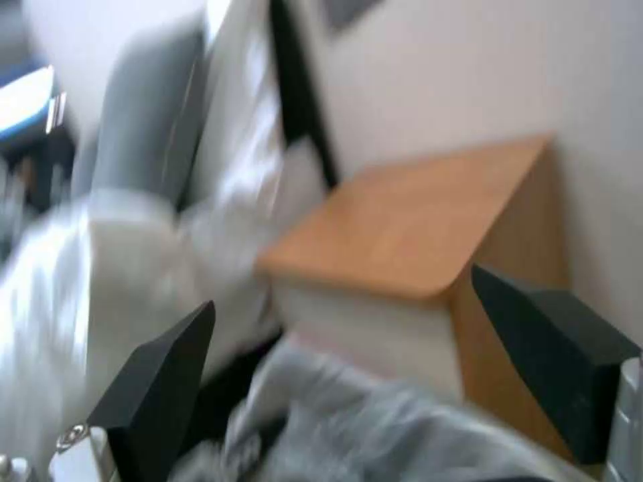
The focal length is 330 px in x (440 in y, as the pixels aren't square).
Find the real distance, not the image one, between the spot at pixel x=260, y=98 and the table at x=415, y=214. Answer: Estimated: 426 mm.
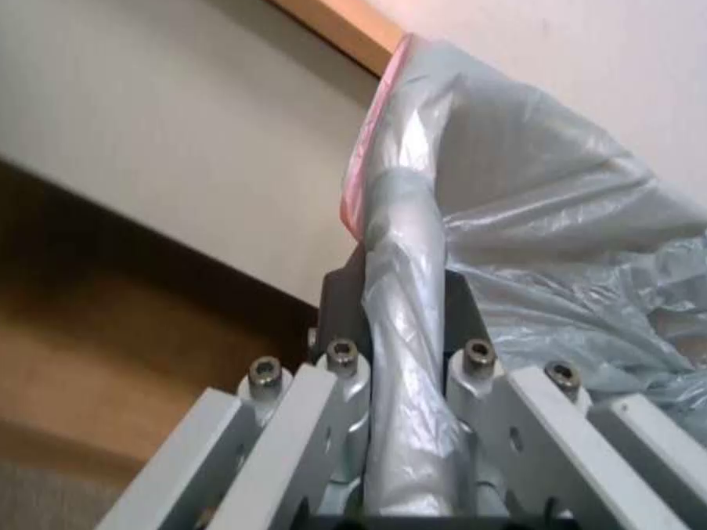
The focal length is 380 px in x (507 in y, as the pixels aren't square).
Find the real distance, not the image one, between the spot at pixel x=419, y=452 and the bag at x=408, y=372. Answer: Estimated: 15 mm.
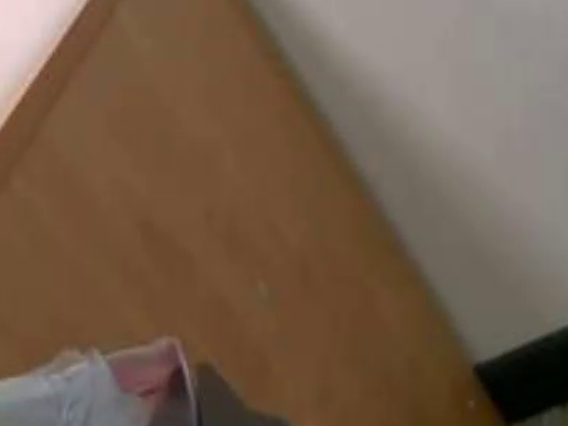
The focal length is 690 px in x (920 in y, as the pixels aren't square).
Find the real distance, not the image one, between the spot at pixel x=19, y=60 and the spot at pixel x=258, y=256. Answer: Estimated: 284 mm.
